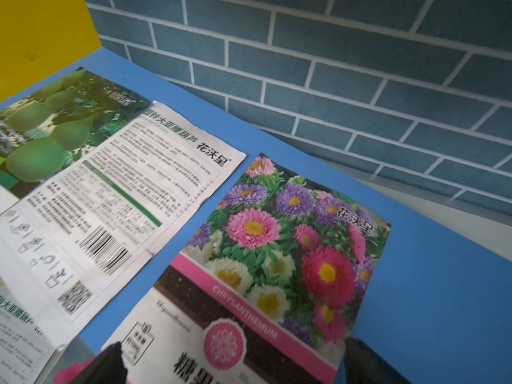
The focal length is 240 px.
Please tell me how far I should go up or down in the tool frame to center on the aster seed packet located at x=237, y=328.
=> 1.2 in down
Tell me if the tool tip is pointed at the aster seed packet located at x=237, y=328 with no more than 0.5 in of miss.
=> no
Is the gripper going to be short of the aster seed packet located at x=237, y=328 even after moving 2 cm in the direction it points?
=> yes
